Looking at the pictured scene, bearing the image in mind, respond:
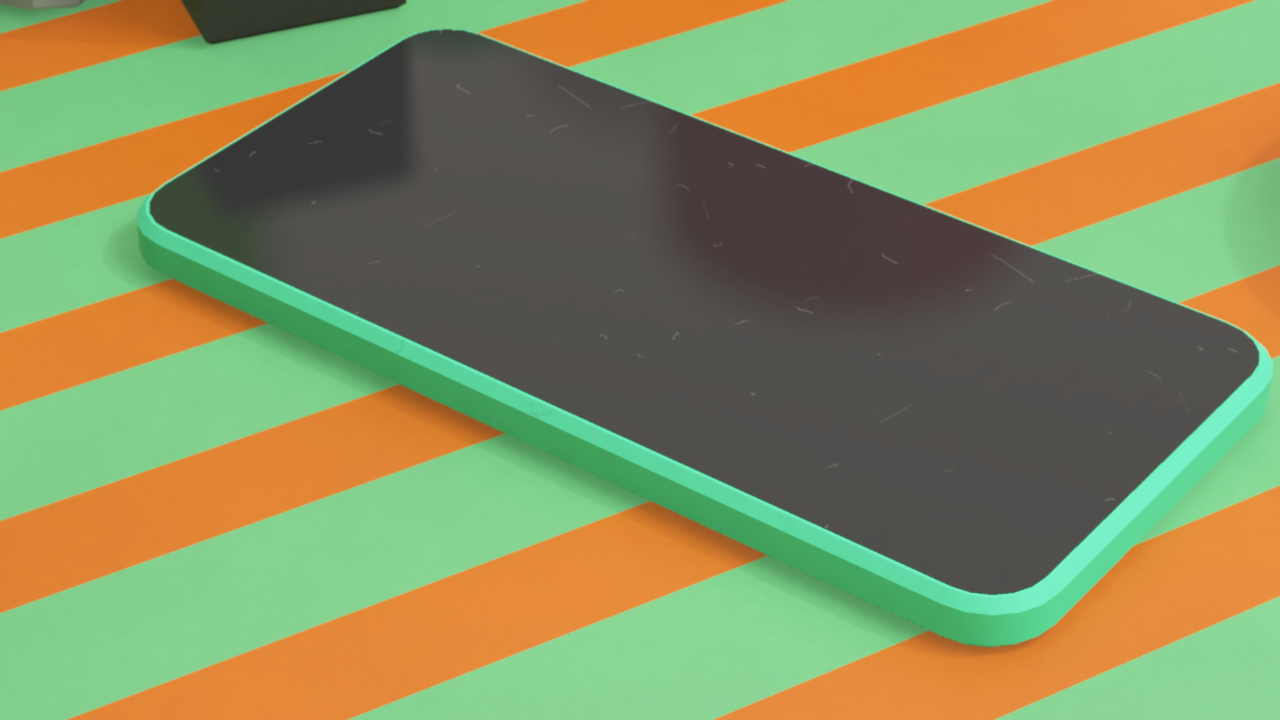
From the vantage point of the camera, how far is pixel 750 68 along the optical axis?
503mm

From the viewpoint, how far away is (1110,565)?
396 millimetres

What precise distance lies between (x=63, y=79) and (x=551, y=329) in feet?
0.38

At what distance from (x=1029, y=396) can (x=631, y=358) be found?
5.4cm

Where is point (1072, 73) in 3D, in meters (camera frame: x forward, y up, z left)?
(0.501, 0.046, -0.070)

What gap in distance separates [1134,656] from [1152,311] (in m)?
0.07

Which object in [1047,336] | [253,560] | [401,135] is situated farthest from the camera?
[401,135]

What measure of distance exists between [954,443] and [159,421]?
10.8 cm

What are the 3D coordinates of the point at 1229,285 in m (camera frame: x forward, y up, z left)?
(0.452, 0.011, -0.086)

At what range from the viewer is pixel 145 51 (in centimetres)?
50.8

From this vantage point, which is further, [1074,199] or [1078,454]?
[1074,199]

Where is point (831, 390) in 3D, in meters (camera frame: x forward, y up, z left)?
(0.417, -0.004, -0.026)

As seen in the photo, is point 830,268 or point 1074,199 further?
point 1074,199

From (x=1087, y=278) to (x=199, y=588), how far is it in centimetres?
13.3

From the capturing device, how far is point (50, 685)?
38.1cm

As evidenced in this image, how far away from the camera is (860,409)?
1.356 ft

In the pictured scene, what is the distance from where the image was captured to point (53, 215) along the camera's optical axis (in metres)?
0.47

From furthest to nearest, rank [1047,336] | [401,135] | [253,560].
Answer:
[401,135], [1047,336], [253,560]

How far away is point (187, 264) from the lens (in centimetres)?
44.7

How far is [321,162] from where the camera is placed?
0.46 metres

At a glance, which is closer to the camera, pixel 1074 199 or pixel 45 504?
pixel 45 504

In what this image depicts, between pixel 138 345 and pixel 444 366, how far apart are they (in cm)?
4.8

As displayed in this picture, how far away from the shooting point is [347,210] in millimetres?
453
